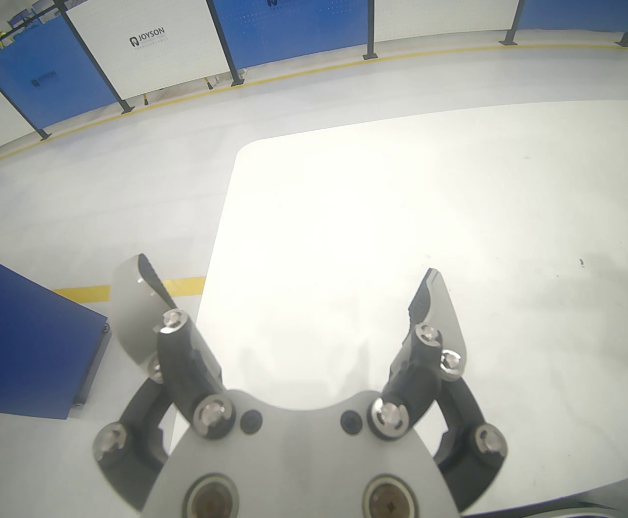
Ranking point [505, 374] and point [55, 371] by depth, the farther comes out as point [55, 371].
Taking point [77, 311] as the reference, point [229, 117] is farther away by 50.6 in.
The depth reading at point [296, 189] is 16.3 in.
